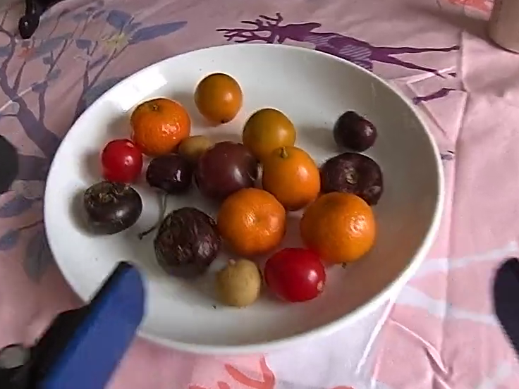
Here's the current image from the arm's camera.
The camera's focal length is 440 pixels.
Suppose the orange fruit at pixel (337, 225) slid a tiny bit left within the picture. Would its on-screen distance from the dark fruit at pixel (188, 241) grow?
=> no
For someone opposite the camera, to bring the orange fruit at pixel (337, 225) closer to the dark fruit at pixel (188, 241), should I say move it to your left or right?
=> right
